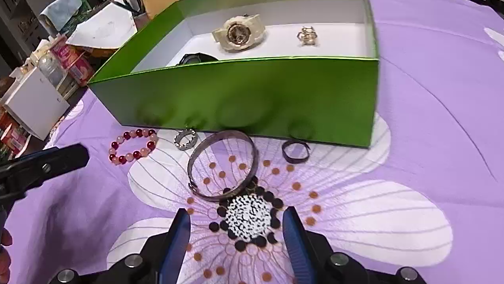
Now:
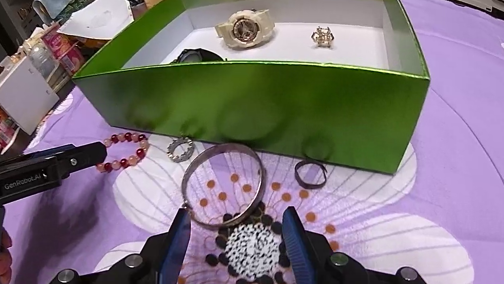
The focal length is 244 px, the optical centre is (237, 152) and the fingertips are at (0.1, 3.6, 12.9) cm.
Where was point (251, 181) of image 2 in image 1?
[245, 160]
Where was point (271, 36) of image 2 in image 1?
[262, 39]
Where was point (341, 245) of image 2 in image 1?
[323, 208]
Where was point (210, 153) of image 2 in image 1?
[210, 140]
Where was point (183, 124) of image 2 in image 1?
[187, 118]
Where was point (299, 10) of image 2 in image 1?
[287, 13]
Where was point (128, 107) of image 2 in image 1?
[138, 107]
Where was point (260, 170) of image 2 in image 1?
[253, 151]
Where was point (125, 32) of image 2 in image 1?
[130, 42]
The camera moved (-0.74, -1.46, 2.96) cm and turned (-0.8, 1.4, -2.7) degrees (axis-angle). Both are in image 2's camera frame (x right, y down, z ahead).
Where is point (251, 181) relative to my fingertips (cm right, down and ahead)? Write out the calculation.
Match in image 1: (245, 160)
Lens distortion: small
Without the rotation = (245, 160) rotated by (0.8, -1.4, 2.7) degrees = (239, 157)
Parallax in y = 157 - 181 = -24 px
Pixels from centre = 157 - 152 = 5 px
Depth = (focal length · move down - pixels from centre · move ahead) / parallax = (244 · (-1.46) - 5 · 2.96) / (-24) = (-356.24 - 14.8) / (-24) = -371.04 / (-24) = 15.5 cm
Right of the camera = (x - centre x) · depth / focal length = (251 - 237) · 15.5 / 244 = 0.9 cm
Down from the camera = (y - centre y) · depth / focal length = (181 - 152) · 15.5 / 244 = 1.8 cm
Offset = (right, down, depth) - fingertips = (0.9, 1.8, 15.5) - (0.1, 3.6, 12.9) = (0.8, -1.8, 2.6) cm
Between the fingers? no
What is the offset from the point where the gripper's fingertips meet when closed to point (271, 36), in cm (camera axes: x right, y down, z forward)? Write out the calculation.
Match in image 1: (262, 39)
Lens distortion: too large to triangulate
Depth ≈ 26.2 cm
Right of the camera ≈ 3.9 cm
Down from the camera ≈ -13.5 cm
Offset = (right, down, depth) - fingertips = (3.9, -13.5, 26.2) - (0.1, 3.6, 12.9) = (3.8, -17.1, 13.3) cm
Between the fingers? no
